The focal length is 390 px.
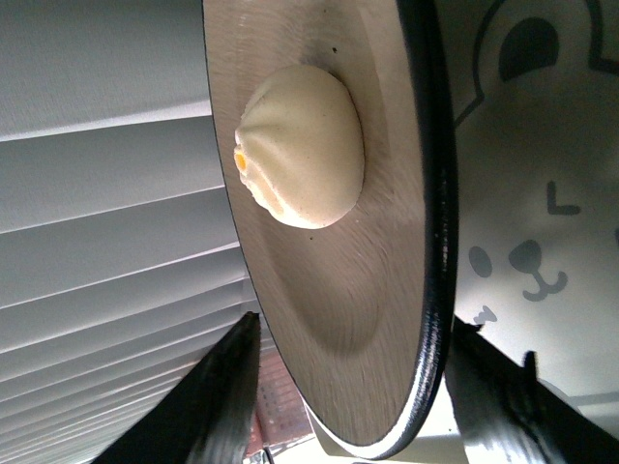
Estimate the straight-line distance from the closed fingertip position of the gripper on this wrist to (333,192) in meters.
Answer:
0.055

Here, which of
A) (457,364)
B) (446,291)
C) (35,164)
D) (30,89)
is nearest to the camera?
(446,291)

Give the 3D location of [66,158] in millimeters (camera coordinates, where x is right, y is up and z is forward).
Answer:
(-221, 71, 346)

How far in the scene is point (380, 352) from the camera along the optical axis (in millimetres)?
134

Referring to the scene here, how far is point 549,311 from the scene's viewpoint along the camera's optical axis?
0.095 m

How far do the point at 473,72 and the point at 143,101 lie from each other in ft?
0.827

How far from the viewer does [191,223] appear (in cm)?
51.4

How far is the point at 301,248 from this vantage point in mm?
210

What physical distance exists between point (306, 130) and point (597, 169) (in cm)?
8.5

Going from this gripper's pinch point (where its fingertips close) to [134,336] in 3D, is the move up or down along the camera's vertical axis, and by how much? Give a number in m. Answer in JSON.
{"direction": "down", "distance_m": 0.178}

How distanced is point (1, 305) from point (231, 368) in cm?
52.7

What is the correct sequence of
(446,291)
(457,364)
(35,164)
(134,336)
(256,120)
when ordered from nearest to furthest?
(446,291) → (457,364) → (256,120) → (35,164) → (134,336)

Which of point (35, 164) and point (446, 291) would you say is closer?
point (446, 291)

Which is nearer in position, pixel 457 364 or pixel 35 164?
pixel 457 364

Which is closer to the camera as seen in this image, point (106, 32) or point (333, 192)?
point (333, 192)

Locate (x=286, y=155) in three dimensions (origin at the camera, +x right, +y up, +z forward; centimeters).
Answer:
(-0.8, 2.8, 13.3)

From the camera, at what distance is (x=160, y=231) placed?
50.2cm

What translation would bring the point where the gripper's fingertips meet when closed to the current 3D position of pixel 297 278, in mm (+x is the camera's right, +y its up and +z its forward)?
(-15, -1, 115)

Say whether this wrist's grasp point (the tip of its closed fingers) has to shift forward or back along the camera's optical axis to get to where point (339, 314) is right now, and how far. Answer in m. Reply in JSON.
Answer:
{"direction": "forward", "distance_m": 0.072}

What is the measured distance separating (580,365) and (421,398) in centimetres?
4.2

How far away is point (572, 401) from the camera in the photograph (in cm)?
9.4

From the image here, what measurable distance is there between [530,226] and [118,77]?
0.282m

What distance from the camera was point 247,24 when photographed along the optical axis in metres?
0.181

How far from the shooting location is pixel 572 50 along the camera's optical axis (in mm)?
77

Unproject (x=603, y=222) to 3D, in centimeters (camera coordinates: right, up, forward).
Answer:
(6.0, 0.3, 7.9)

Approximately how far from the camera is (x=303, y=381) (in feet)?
0.632

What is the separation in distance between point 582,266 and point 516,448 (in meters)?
0.041
